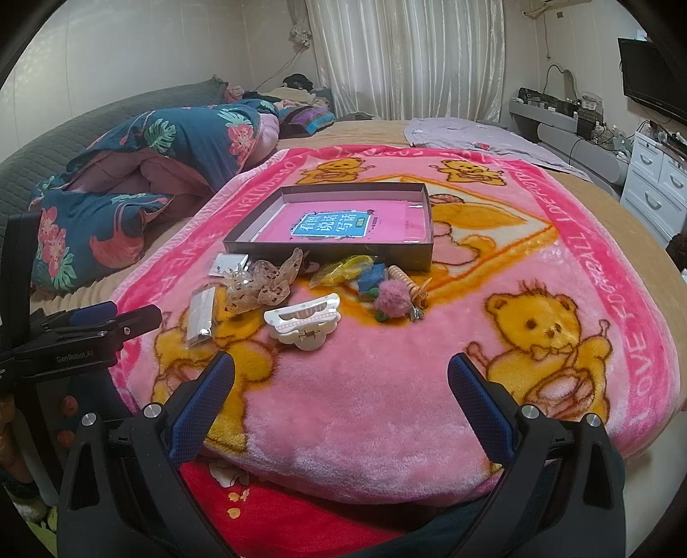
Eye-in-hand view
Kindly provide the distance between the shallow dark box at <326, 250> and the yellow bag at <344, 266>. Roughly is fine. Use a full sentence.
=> The yellow bag at <344, 266> lies at a distance from the shallow dark box at <326, 250> of about 0.04 meters.
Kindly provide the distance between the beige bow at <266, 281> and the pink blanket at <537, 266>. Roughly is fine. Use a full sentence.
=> The pink blanket at <537, 266> lies at a distance from the beige bow at <266, 281> of about 0.37 meters.
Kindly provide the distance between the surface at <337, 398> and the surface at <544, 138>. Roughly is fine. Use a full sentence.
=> The surface at <544, 138> lies at a distance from the surface at <337, 398> of about 2.65 meters.
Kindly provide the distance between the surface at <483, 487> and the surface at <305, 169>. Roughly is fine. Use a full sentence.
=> The surface at <305, 169> lies at a distance from the surface at <483, 487> of about 0.82 meters.
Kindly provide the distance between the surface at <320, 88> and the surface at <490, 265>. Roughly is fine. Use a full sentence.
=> The surface at <490, 265> lies at a distance from the surface at <320, 88> of about 2.85 meters.
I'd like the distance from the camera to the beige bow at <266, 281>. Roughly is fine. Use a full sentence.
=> Relative to the camera, the beige bow at <266, 281> sits at a depth of 0.31 meters.
